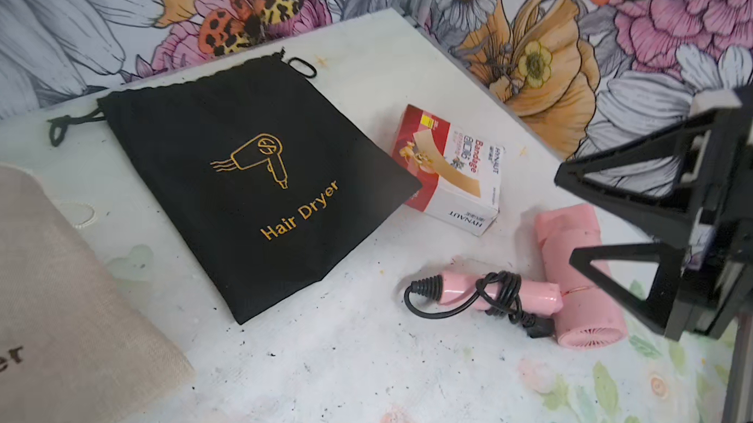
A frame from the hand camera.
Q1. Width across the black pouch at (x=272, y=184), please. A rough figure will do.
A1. Probably around 197 mm.

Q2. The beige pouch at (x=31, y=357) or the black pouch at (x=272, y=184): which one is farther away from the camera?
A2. The black pouch, I'd say.

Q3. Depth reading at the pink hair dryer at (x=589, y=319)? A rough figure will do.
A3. 368 mm or so.

